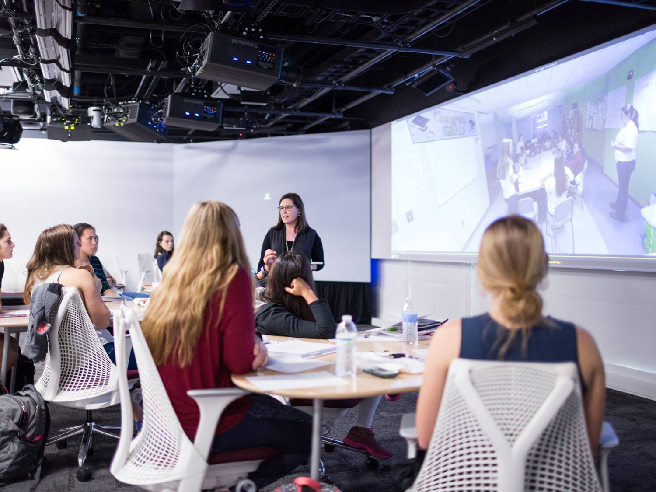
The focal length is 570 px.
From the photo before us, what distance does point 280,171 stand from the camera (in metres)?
9.02

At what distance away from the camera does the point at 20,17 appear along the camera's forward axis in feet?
15.5

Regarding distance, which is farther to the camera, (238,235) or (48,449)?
(48,449)

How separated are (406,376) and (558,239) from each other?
3.50 meters

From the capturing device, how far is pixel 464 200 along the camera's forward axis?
621 centimetres

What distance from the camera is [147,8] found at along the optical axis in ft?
18.2

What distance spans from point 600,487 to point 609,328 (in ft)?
12.1

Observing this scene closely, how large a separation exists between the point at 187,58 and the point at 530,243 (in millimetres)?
5304

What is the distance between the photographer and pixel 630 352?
15.1ft

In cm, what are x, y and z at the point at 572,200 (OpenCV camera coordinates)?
(205, -38, 485)

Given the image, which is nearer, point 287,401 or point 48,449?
point 287,401

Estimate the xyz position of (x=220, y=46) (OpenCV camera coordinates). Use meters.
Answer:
(-0.86, -1.59, 4.54)

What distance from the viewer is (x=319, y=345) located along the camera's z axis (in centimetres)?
255

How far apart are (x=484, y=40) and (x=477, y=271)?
13.3ft

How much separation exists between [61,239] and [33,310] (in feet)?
1.61

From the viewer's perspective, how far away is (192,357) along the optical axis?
1.83 m

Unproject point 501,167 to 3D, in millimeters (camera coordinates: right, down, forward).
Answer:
(1697, -771, 5642)

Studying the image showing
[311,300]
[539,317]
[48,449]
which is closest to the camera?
[539,317]

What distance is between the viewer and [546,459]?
1440mm

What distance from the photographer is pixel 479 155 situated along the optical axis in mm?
5994

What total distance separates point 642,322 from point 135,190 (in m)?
8.30

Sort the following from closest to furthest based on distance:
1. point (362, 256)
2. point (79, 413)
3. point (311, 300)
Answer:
point (311, 300), point (79, 413), point (362, 256)

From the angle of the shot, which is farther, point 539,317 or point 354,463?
point 354,463
